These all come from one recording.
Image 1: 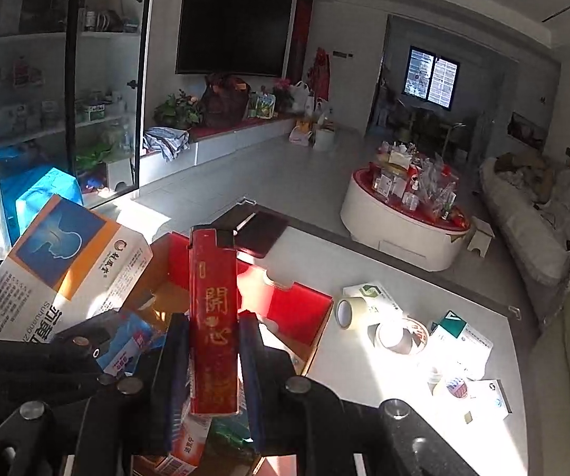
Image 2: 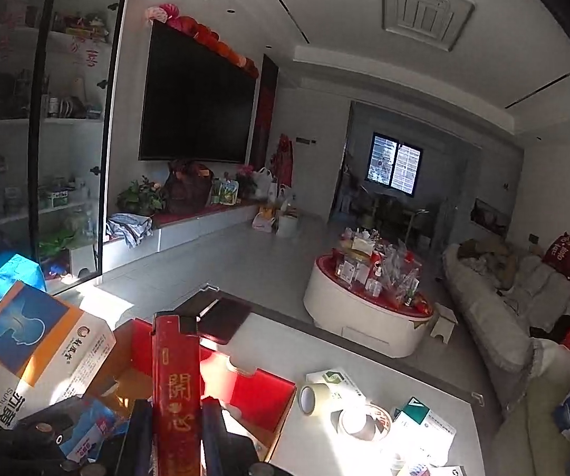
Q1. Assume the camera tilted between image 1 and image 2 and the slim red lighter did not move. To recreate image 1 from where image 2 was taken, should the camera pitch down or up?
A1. down

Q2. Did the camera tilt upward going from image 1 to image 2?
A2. yes

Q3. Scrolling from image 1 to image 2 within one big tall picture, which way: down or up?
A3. up

